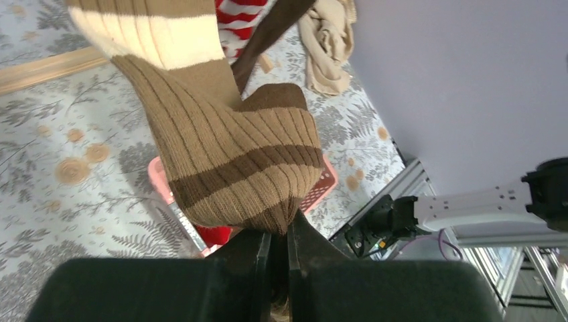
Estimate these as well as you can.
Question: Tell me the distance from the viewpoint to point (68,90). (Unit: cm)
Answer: 43.7 cm.

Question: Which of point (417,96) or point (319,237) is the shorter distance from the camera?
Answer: Point (319,237).

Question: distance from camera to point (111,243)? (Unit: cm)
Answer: 41.6 cm.

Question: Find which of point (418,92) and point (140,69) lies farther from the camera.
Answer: Point (418,92).

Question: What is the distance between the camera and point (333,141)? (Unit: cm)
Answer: 72.1 cm.

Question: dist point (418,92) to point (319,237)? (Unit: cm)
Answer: 84.4 cm.

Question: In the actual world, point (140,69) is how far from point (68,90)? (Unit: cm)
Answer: 44.5 cm.

